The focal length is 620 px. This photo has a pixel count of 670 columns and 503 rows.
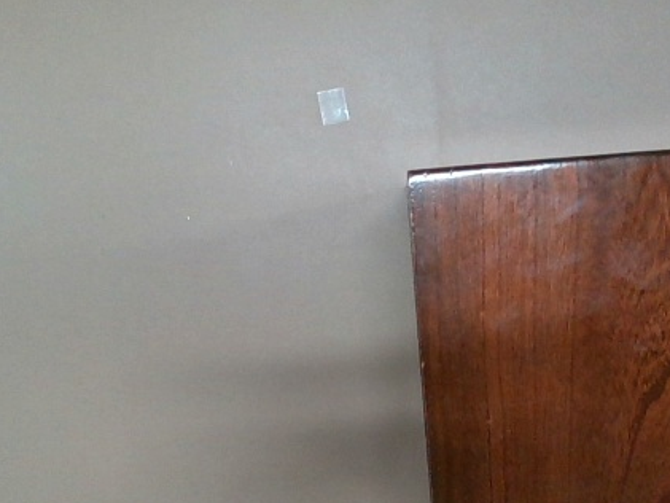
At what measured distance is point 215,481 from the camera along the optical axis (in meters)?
0.591

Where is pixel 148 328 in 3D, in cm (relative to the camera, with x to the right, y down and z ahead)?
(-17.4, 7.3, 58.9)

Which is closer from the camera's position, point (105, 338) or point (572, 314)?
point (572, 314)

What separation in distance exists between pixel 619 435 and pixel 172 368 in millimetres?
403

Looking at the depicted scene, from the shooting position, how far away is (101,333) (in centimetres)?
59.4

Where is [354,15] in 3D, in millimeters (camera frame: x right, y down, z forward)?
(18, -204, 552)

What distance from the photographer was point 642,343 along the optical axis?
1.126 ft

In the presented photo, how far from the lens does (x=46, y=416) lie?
0.605 m

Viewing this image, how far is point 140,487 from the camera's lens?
1.967 ft

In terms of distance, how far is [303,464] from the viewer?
0.581m

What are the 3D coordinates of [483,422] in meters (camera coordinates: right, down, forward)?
(0.088, 0.102, 0.356)

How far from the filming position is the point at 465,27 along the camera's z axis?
1.782 ft

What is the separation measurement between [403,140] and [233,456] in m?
0.336

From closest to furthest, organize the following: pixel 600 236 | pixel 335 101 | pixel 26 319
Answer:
pixel 600 236 → pixel 335 101 → pixel 26 319

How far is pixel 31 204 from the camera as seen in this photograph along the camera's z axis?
0.592m

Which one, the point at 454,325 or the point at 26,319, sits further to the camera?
the point at 26,319

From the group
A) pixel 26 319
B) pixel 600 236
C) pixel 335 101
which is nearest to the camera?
pixel 600 236

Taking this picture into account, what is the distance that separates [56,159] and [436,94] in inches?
13.71

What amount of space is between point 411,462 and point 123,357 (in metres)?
0.291

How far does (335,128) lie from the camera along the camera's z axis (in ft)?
1.837

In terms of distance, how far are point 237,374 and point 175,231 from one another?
14.4cm

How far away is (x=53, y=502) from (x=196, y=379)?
0.642ft

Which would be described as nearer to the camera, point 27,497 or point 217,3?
point 217,3
